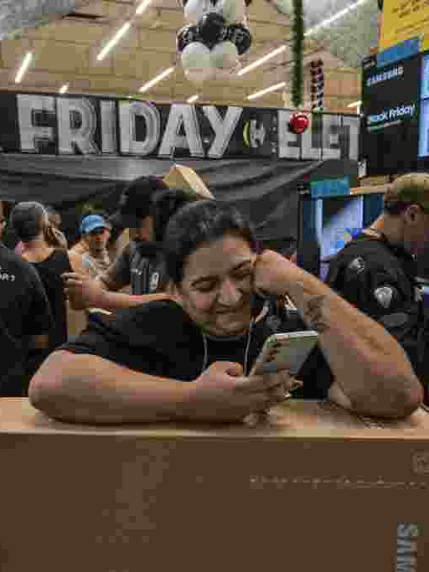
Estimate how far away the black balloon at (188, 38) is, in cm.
387.5
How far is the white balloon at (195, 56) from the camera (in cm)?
386.7
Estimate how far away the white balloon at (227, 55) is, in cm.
385.4
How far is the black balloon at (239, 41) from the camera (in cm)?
378.7
